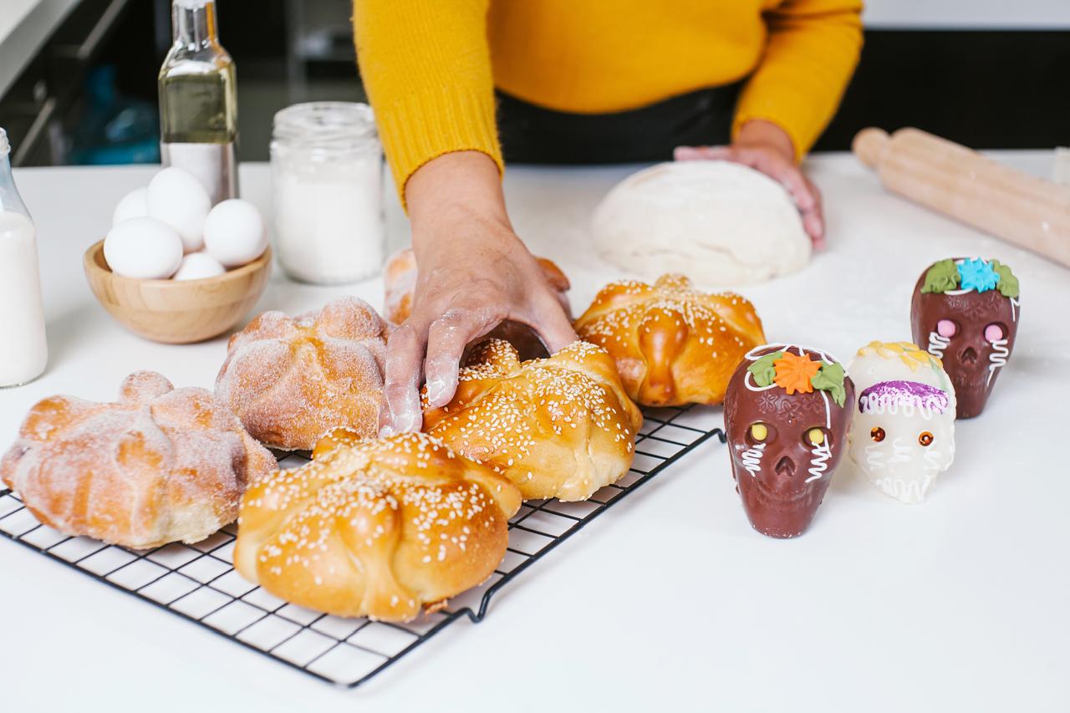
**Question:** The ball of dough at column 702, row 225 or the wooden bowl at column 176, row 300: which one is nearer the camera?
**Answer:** The wooden bowl is closer.

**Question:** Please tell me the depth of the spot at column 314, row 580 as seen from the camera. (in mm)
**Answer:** It's roughly 768 millimetres from the lens.

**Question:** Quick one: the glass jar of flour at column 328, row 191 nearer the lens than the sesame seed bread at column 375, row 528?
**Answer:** No

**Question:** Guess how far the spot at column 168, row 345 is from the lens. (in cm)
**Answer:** I'd say 105.4 centimetres.

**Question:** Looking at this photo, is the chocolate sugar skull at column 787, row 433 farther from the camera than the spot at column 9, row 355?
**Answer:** No

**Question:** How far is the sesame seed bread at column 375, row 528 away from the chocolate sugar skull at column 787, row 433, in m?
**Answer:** Straight line: 0.216 metres.

